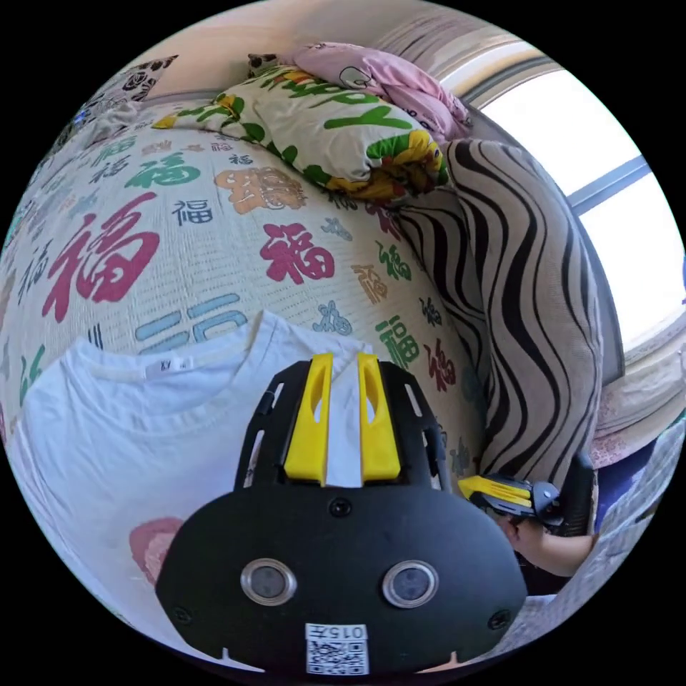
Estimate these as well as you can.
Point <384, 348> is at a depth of 323 millimeters.
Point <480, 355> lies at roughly 467 millimeters from the camera.
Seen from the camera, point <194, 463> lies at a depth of 135 millimeters.
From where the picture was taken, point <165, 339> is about 154 millimeters away.
